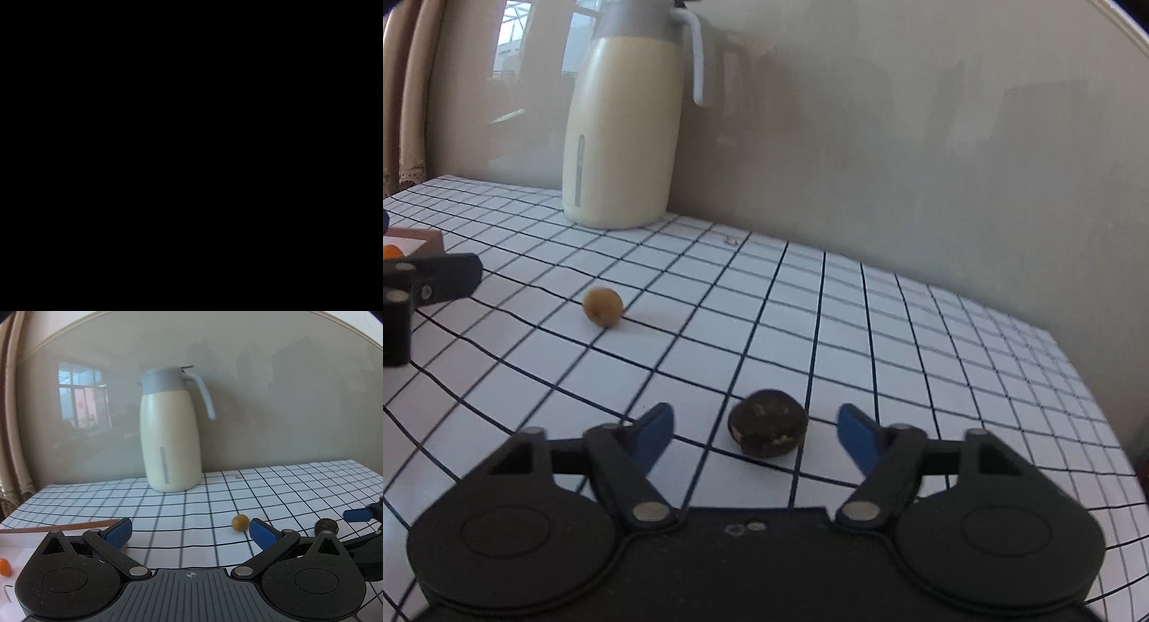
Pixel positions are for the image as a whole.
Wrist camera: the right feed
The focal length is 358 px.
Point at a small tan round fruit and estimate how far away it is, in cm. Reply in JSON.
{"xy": [603, 307], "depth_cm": 22.1}
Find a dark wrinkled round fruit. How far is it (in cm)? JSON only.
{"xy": [769, 423], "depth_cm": 16.1}
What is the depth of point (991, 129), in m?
0.320
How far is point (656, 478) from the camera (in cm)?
15.1
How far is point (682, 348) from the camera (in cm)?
23.3
